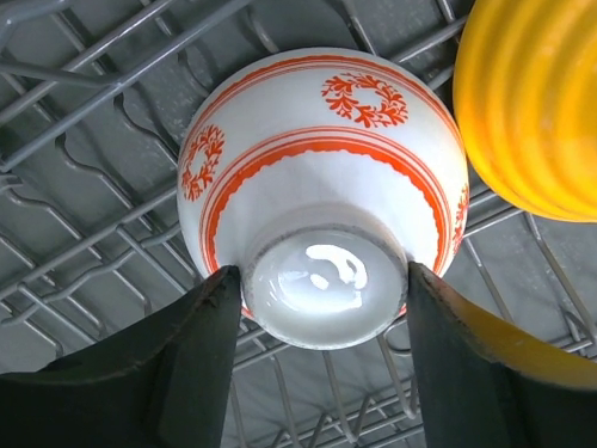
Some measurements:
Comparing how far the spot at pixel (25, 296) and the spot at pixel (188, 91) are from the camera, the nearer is the spot at pixel (188, 91).
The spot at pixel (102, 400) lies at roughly 6.0 cm from the camera.
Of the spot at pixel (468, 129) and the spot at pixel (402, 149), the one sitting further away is the spot at pixel (468, 129).
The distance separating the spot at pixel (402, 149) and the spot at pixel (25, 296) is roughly 19.3 cm.
